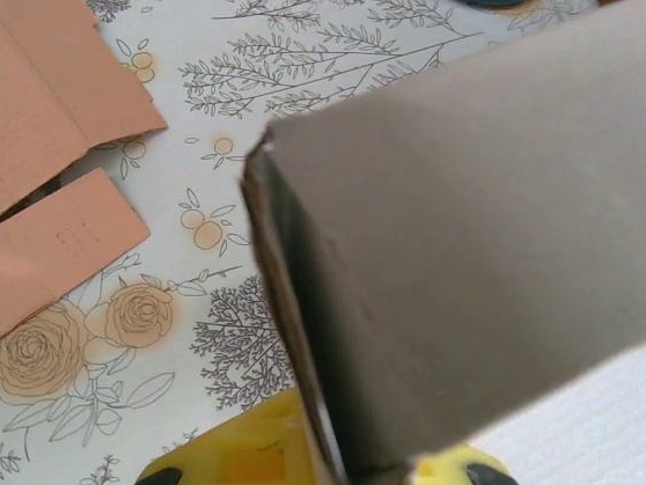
In this image, the depth of the spot at 149,301 is roughly 18.4 cm.
The distance between the lens and the spot at 105,266 is 18.5 cm.
A string stretched from the spot at 131,241 to the spot at 188,332 would measure 4.6 cm.
As far as I can tell, the spot at 233,130 is 20.8 cm from the camera.
Measured point to point, the spot at 149,301 and the spot at 233,130 are 8.5 cm apart.
Along the camera's viewing axis, the spot at 188,332 is 18.2 cm out.
Of the spot at 131,241 and the spot at 164,474, the shallower in depth is the spot at 164,474.
In camera coordinates, the spot at 7,178 has a depth of 17.2 cm.
